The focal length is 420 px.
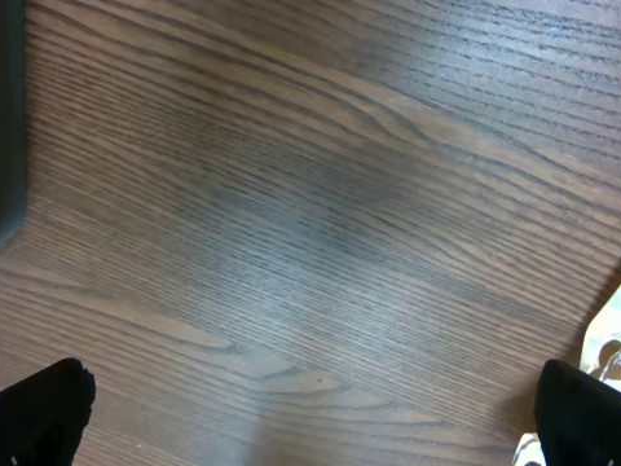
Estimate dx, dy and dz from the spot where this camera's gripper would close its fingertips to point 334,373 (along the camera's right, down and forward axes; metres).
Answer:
(0.015, 0.047, 0.147)

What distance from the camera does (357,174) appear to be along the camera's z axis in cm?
19.5

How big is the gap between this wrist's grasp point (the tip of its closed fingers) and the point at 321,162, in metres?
0.121

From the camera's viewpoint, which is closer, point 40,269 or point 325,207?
point 325,207

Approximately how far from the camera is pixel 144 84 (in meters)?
0.193

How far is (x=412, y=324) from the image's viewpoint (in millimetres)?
222

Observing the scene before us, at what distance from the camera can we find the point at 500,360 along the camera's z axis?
0.223m

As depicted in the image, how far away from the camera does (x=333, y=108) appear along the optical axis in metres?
0.186

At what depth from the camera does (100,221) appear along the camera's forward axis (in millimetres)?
225

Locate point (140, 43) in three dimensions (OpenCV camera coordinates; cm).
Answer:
(-7.6, -8.5, 18.7)

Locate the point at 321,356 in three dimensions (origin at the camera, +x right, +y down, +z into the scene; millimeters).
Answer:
(6, 70, 239)

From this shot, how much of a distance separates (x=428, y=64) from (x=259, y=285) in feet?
0.444

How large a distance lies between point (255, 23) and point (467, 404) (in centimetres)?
22.5

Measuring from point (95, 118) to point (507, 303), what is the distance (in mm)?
223

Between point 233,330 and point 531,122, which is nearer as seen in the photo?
point 531,122

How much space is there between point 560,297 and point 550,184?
5.9 cm

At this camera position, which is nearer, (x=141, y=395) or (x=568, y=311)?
(x=568, y=311)

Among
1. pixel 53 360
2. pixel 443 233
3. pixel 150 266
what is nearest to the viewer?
pixel 443 233

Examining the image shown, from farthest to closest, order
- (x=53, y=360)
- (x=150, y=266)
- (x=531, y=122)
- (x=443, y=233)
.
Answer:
(x=53, y=360), (x=150, y=266), (x=443, y=233), (x=531, y=122)

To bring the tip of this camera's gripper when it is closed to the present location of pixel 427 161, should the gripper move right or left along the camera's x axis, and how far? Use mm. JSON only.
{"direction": "right", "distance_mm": 54}

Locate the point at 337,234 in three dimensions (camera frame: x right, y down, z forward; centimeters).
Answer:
(1.3, 0.1, 20.9)

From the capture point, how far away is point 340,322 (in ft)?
0.749

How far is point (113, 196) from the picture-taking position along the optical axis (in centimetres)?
21.8

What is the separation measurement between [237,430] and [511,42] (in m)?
0.263

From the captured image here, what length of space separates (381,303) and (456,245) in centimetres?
4.9

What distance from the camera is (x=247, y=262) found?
222 millimetres

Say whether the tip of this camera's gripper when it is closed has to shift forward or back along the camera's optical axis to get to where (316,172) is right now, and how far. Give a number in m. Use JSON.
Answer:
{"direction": "forward", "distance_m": 0.103}
